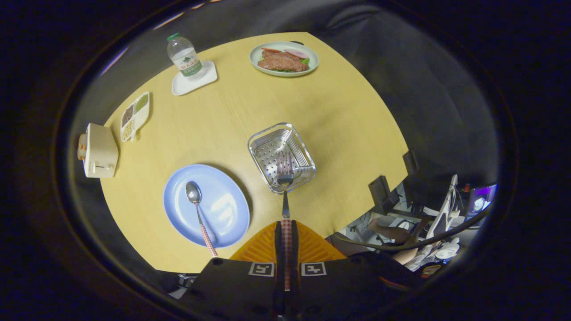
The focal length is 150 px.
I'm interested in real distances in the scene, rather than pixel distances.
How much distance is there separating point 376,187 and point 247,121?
36.9cm

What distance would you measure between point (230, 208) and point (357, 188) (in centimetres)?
30.3

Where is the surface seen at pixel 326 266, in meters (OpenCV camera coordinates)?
(0.021, 0.064, 0.060)

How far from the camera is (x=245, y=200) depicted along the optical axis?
0.857ft

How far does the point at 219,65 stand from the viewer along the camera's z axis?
29.1 centimetres

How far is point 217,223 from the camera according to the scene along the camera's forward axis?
278 mm

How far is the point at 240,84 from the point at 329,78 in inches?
9.94

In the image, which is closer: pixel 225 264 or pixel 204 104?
pixel 225 264

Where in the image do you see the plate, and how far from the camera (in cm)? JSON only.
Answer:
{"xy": [225, 209], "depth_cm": 28.3}

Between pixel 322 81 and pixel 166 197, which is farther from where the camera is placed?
pixel 322 81

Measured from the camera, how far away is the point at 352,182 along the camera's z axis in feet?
1.087

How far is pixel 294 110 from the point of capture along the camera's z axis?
12.60 inches

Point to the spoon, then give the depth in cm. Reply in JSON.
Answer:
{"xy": [193, 192], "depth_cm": 26.5}

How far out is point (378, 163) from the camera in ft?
1.136

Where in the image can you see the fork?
[285, 178]

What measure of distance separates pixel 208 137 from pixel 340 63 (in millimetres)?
490

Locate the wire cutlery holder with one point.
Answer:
(282, 157)

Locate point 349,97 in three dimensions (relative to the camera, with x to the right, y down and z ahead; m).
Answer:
(0.177, -0.226, 0.345)

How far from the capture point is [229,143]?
29.7cm

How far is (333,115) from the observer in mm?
333

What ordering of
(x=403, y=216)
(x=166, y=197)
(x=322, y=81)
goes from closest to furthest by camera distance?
1. (x=166, y=197)
2. (x=322, y=81)
3. (x=403, y=216)
